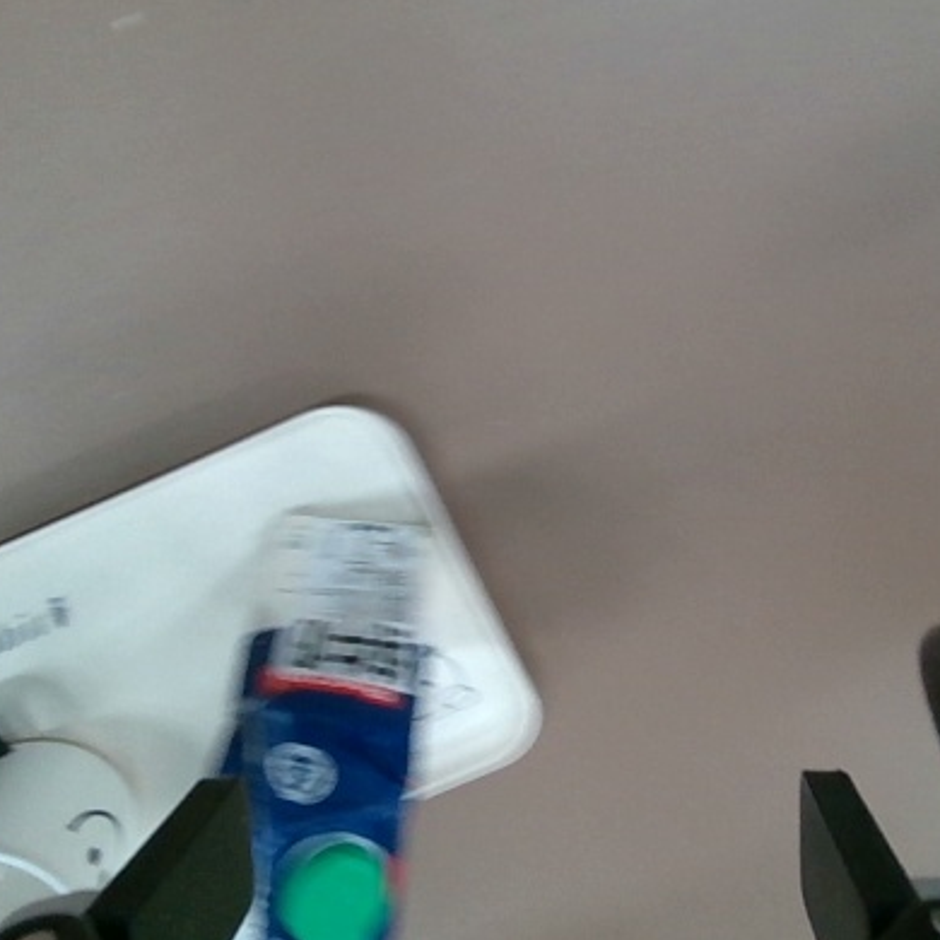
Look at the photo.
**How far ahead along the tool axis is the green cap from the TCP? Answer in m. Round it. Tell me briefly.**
Around 0.14 meters to go.

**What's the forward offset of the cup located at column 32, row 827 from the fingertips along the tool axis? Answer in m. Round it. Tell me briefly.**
About 0.24 meters along the axis.

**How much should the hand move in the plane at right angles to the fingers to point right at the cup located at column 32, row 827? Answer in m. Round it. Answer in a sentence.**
The move is 0.24 meters to the left and 0.14 meters down.

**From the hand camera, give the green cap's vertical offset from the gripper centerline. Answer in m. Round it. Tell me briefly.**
About 0.11 meters down.

